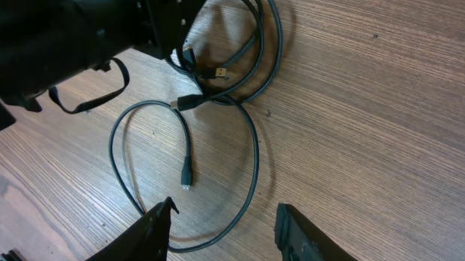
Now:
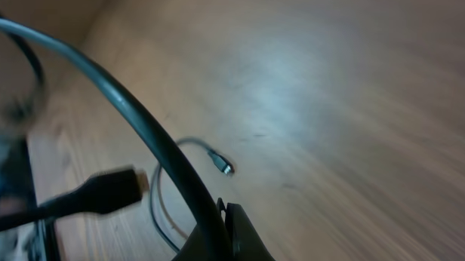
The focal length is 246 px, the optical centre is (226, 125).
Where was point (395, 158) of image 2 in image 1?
[352, 60]
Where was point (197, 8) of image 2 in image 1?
out of view
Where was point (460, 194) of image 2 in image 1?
[403, 73]
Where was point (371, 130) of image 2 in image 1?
[327, 44]
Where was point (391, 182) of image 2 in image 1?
[354, 81]
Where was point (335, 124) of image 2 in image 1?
[296, 47]
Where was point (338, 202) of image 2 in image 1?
[317, 113]
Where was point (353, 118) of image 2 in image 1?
[310, 37]
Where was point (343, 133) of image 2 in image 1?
[305, 54]
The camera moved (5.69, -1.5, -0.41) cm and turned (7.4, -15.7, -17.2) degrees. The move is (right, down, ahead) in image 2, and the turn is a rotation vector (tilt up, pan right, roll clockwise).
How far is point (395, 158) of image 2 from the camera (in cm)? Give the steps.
In image 1: (352, 60)
Lens distortion: small
With the camera's turn undone = (352, 60) rotated by (-7.4, 15.7, 17.2) degrees = (462, 141)
Shift in x = 462 - 395 = 67 px
Pixels from centre = 462 - 226 = 236 px
Depth = (focal length × move right - pixels from centre × move ahead) / shift = (246 × 5.69 - 236 × (-0.41)) / 67 = (1399.74 - (-96.76)) / 67 = 1496.5 / 67 = 22.3 cm
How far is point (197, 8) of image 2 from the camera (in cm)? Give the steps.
In image 1: out of view, so can't triangulate
Estimated depth ≈ 45.1 cm
